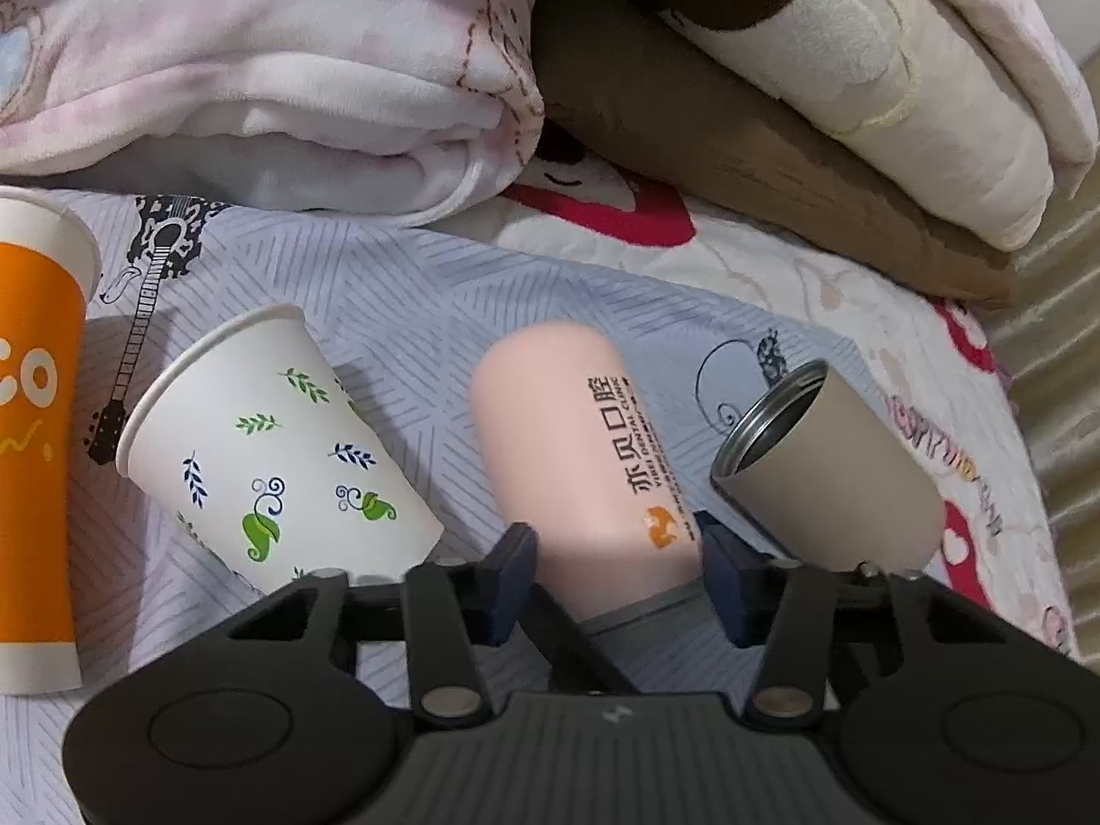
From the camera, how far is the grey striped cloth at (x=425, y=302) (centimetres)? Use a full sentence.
The estimated depth of the grey striped cloth at (x=425, y=302) from the camera is 22.6 centimetres.
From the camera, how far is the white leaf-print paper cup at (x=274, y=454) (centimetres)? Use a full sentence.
The estimated depth of the white leaf-print paper cup at (x=274, y=454) from the camera is 11.5 centimetres.
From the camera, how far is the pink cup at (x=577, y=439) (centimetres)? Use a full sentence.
The estimated depth of the pink cup at (x=577, y=439) from the camera is 16.8 centimetres.
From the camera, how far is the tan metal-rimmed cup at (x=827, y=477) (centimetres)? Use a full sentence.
The estimated depth of the tan metal-rimmed cup at (x=827, y=477) from the camera is 21.8 centimetres.
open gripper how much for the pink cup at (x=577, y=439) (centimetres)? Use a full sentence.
The width across the pink cup at (x=577, y=439) works out to 5.5 centimetres.
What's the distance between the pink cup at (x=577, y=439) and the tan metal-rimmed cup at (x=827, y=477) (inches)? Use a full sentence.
The distance of the pink cup at (x=577, y=439) from the tan metal-rimmed cup at (x=827, y=477) is about 4.4 inches.
